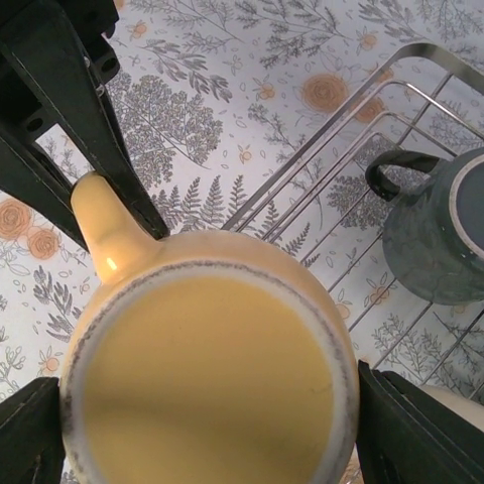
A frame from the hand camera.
If the picture were rotated 90 degrees clockwise, would the yellow cup at [210, 390] appear below or above the dark grey cup at [483, 234]? Format: JSON
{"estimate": "above"}
If the camera's near clipping plane were pushed steadily outward, which of the yellow cup at [210, 390] or the dark grey cup at [483, 234] would get clipped first? Format: JSON
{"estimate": "the yellow cup"}
If you pan a magnifier upward starting at the photo's bottom edge, which of the dark grey cup at [483, 234] or the yellow cup at [210, 390] does it pass over first? Format: JSON
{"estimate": "the yellow cup"}
Stretching a string straight from the camera to each, which of the dark grey cup at [483, 234] or the yellow cup at [210, 390] needs less string? Format: JSON
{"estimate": "the yellow cup"}
